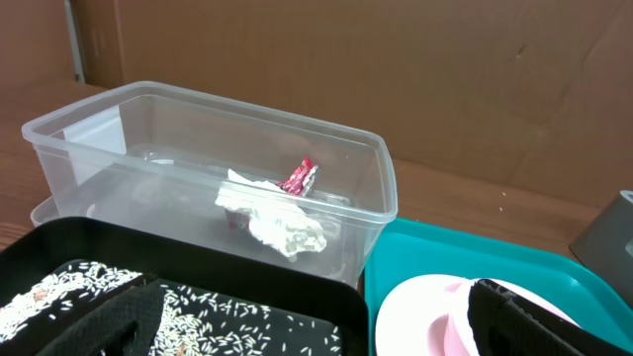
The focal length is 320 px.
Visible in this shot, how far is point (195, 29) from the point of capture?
0.578 metres

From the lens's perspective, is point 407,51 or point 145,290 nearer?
point 145,290

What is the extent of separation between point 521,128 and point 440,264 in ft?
1.125

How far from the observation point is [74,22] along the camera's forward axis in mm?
618

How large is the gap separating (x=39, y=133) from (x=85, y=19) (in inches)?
20.02

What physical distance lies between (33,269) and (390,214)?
28.2cm

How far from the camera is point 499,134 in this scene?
574 mm

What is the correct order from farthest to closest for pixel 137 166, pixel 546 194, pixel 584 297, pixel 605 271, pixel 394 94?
pixel 546 194
pixel 394 94
pixel 605 271
pixel 584 297
pixel 137 166

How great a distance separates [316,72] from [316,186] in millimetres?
242

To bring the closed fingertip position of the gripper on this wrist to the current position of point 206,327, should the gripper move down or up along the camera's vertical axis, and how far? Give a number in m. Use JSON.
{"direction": "down", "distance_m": 0.083}

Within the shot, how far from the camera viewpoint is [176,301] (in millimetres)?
264

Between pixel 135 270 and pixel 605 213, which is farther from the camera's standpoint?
pixel 605 213

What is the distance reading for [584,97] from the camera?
1.720 feet

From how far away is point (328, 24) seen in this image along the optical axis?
0.532 m

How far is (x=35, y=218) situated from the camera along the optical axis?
29.8cm

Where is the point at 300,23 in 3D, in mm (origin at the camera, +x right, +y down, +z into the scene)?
(-29, -262, 539)

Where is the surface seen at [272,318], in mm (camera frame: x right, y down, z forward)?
(-38, 118, 269)

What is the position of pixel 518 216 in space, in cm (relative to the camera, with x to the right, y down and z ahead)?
(33.2, 6.1, 52.5)

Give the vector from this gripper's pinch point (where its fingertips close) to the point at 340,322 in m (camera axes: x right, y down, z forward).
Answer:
(0.021, 0.088, 0.176)

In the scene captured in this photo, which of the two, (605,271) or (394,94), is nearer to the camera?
(605,271)

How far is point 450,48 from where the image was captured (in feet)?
1.698

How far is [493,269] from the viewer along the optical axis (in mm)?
388

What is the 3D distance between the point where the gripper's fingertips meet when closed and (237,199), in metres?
0.177

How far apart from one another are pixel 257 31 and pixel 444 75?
1.083ft

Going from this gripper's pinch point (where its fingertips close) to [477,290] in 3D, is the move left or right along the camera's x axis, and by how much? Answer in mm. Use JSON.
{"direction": "right", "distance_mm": 47}

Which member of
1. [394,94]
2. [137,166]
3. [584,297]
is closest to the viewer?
[137,166]

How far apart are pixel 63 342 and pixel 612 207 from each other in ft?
1.868
